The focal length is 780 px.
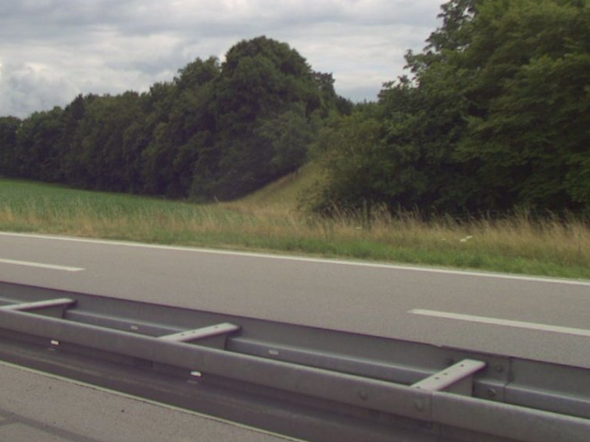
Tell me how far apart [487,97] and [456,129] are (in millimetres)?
2666

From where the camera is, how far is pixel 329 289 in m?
11.4

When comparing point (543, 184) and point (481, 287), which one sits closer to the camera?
point (481, 287)

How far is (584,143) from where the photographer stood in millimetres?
30553

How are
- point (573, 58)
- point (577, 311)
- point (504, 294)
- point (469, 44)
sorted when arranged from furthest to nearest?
point (469, 44) > point (573, 58) > point (504, 294) > point (577, 311)

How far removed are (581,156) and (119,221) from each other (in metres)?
15.7

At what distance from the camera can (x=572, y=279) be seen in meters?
13.5

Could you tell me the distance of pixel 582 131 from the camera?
2944 centimetres

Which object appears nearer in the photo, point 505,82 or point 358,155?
point 505,82

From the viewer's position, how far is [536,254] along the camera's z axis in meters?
18.7

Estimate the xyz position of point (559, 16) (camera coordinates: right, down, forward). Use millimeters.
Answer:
(9244, -7182, 29790)

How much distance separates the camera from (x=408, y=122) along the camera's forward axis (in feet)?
109

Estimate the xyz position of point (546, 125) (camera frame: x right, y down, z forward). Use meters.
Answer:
(9.73, -3.79, 33.23)

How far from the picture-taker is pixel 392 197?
32.7 meters

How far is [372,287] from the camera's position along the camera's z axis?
38.2 feet

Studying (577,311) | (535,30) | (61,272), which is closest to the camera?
(577,311)

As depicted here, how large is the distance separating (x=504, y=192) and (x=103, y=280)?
24.1 metres

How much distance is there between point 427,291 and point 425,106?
23.1 metres

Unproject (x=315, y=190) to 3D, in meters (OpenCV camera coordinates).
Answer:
(0.77, -1.36, 35.46)

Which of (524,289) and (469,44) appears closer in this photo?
(524,289)

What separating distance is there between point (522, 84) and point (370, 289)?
68.3 ft

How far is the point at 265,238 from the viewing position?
20.0 m

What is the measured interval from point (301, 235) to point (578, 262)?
22.9 feet
